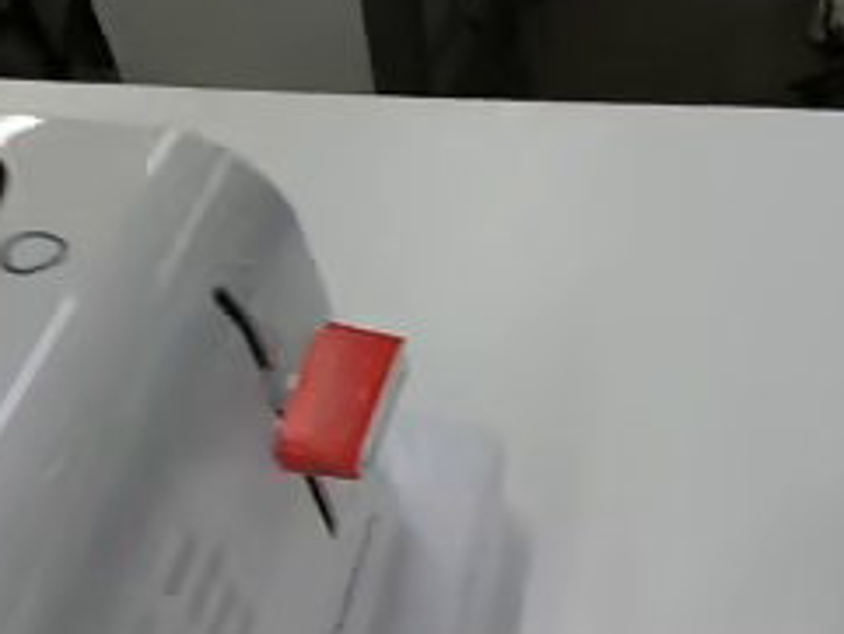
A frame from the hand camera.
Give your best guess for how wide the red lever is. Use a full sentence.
From the image, the width of the red lever is estimated at 2.1 cm.
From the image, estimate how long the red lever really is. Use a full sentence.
The maximum extent of the red lever is roughly 3.6 cm.
